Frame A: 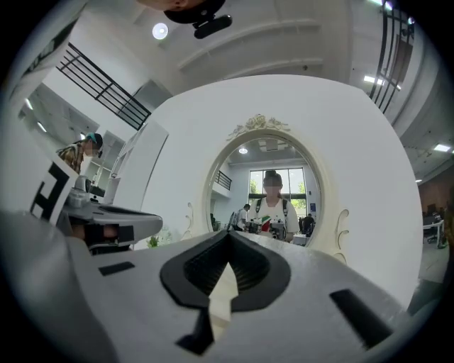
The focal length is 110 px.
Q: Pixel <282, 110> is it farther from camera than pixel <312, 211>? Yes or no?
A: yes
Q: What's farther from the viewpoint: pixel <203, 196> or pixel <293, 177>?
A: pixel <203, 196>
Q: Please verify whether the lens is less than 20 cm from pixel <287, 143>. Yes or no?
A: no
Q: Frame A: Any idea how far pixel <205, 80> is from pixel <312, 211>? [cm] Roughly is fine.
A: 433 cm
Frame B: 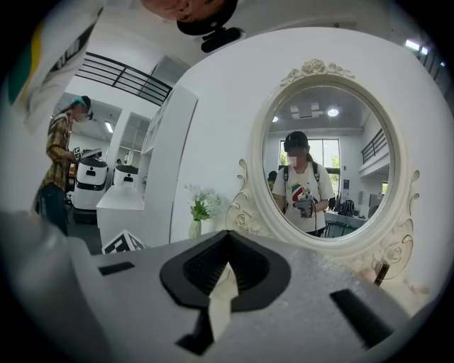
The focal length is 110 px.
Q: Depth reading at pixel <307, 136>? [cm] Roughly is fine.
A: 30 cm
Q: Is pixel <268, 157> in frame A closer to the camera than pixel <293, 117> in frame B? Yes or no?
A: no
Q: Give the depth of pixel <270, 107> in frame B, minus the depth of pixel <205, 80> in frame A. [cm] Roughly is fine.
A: -242 cm
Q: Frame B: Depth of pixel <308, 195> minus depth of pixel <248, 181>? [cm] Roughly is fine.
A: -11 cm
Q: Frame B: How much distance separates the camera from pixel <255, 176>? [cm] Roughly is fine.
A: 37 cm
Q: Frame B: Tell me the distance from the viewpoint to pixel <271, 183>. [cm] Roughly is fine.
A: 35 cm
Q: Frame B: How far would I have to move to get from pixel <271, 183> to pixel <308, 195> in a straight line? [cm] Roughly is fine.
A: 13 cm
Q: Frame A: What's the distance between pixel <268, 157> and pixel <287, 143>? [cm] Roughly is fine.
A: 11 cm
